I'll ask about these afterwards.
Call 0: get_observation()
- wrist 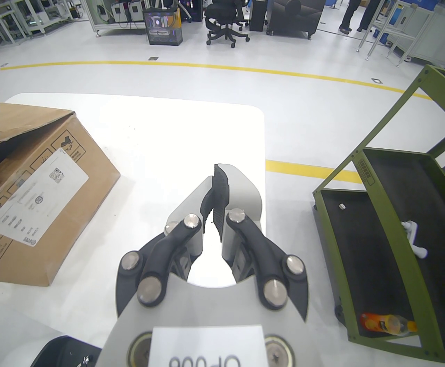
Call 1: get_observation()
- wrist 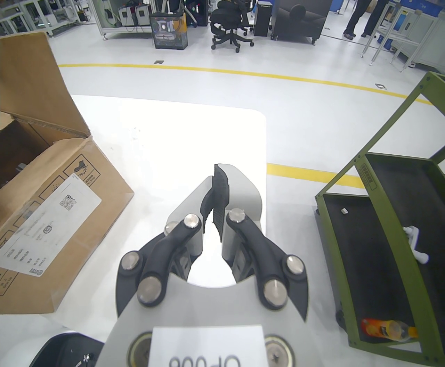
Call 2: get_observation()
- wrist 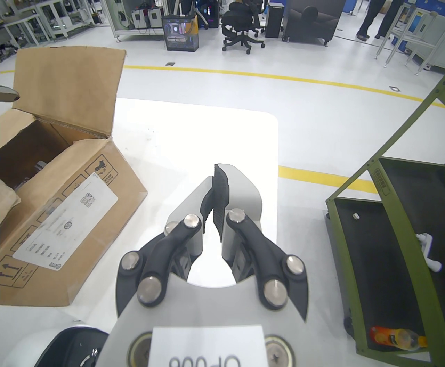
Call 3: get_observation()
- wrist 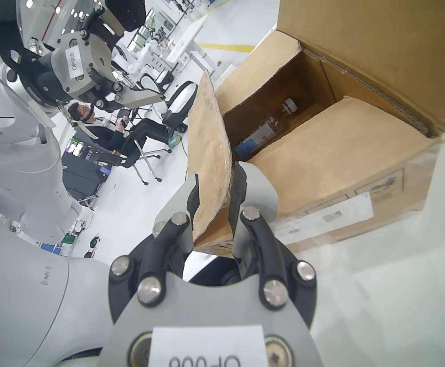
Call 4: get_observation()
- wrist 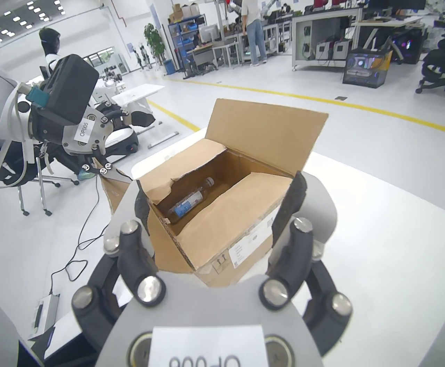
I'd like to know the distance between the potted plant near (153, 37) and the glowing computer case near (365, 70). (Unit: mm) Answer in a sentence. In the real scene, the potted plant near (153, 37) and the glowing computer case near (365, 70) are separated by 6057 mm, point to point.
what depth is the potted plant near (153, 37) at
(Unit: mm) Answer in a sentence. The photo places the potted plant near (153, 37) at a depth of 5267 mm.
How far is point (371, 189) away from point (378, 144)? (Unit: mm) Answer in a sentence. The distance of point (371, 189) from point (378, 144) is about 1393 mm.
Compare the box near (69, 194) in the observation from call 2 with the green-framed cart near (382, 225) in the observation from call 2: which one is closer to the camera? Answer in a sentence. The nearer to the camera, of the box near (69, 194) in the observation from call 2 and the green-framed cart near (382, 225) in the observation from call 2, is the box.
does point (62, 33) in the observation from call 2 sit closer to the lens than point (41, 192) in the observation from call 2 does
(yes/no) No
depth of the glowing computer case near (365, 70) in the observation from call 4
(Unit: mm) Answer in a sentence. The glowing computer case near (365, 70) in the observation from call 4 lies at roughly 2003 mm from the camera.
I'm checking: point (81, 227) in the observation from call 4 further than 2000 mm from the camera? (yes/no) No
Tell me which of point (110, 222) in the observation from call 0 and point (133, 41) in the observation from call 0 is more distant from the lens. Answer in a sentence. Of point (110, 222) in the observation from call 0 and point (133, 41) in the observation from call 0, the one sitting further away is point (133, 41) in the observation from call 0.
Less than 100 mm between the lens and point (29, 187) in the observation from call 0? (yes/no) No
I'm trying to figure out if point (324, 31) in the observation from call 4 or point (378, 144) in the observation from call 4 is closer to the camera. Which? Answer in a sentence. Between point (324, 31) in the observation from call 4 and point (378, 144) in the observation from call 4, the one closer to the camera is point (378, 144) in the observation from call 4.
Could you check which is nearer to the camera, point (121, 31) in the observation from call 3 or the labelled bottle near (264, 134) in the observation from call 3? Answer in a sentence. Comparing point (121, 31) in the observation from call 3 with the labelled bottle near (264, 134) in the observation from call 3, the nearer to the camera is point (121, 31) in the observation from call 3.
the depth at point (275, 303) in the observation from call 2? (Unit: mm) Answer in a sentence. The estimated depth of point (275, 303) in the observation from call 2 from the camera is 55 mm.
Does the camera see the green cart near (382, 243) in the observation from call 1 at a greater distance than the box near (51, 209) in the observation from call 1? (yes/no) Yes
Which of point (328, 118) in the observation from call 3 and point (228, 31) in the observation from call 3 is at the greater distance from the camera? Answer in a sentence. Comparing how far point (328, 118) in the observation from call 3 and point (228, 31) in the observation from call 3 are from the camera, the farther is point (228, 31) in the observation from call 3.
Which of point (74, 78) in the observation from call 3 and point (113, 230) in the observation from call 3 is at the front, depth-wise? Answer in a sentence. Checking point (74, 78) in the observation from call 3 against point (113, 230) in the observation from call 3, the one with less depth is point (74, 78) in the observation from call 3.
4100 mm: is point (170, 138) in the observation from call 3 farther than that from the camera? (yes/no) No
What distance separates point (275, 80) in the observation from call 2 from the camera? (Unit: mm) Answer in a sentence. Seen from the camera, point (275, 80) in the observation from call 2 lies at a depth of 1948 mm.
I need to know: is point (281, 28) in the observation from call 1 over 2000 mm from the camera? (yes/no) Yes
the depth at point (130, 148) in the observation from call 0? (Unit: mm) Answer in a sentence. From the lens, point (130, 148) in the observation from call 0 is about 427 mm away.
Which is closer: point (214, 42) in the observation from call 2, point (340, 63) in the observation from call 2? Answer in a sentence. Checking point (214, 42) in the observation from call 2 against point (340, 63) in the observation from call 2, the one with less depth is point (340, 63) in the observation from call 2.
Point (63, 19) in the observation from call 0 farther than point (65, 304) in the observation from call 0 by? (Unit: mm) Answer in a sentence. Depth-wise, point (63, 19) in the observation from call 0 exceeds point (65, 304) in the observation from call 0 by 3159 mm.
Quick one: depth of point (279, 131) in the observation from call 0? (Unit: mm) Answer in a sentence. The distance from the camera to point (279, 131) in the observation from call 0 comes out to 1385 mm.
